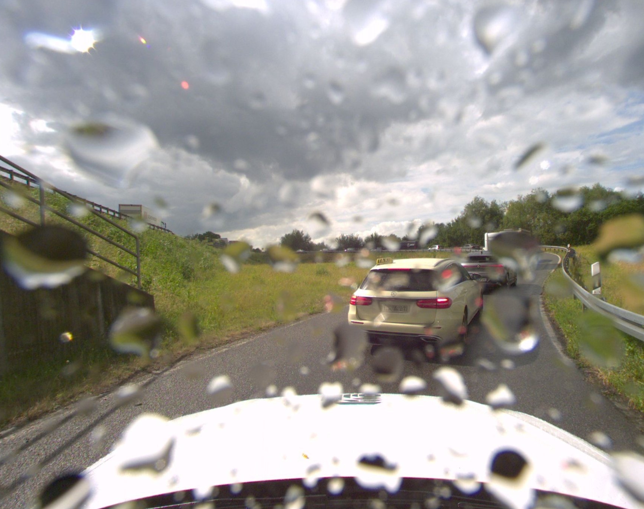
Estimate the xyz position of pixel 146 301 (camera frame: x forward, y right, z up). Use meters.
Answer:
(8.14, -3.75, -1.00)

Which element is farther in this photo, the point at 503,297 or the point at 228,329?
the point at 503,297

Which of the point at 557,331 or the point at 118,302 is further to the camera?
the point at 118,302

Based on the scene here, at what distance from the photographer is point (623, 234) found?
52847mm

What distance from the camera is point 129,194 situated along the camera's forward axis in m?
44.2

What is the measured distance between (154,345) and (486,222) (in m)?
78.3

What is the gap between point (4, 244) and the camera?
5822 millimetres

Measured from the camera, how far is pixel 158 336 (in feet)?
24.9

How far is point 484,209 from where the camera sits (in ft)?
246

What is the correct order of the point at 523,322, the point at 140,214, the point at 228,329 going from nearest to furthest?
the point at 523,322
the point at 228,329
the point at 140,214

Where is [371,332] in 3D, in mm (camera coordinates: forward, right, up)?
(5684, 806, -1221)

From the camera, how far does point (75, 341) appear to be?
21.9 feet

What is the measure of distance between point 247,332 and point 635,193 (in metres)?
75.6

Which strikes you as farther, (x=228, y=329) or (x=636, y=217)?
(x=636, y=217)

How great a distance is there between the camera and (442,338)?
5.27 metres

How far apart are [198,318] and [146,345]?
2508 mm

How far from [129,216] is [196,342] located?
42495 millimetres

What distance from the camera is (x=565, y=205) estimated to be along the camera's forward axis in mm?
63401

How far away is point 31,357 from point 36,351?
125mm

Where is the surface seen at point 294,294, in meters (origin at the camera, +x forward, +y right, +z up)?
(14.90, -1.06, -1.61)

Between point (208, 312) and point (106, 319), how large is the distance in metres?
3.26

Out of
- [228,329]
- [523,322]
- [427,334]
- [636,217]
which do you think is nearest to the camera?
[427,334]

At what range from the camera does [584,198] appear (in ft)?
208
